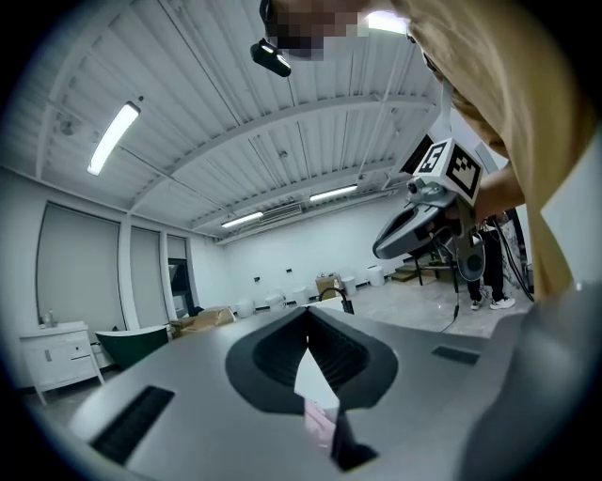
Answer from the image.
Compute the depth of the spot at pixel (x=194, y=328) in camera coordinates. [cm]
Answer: 175
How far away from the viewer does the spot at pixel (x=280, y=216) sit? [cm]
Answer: 398
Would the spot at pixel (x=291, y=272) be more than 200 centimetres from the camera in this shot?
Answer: Yes
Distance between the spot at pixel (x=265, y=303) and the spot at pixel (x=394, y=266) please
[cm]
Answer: 423
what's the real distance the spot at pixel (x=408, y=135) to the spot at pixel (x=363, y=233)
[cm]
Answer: 291
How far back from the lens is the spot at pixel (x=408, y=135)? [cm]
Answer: 213
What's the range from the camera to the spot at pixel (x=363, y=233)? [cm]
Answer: 427
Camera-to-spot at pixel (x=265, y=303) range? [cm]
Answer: 425
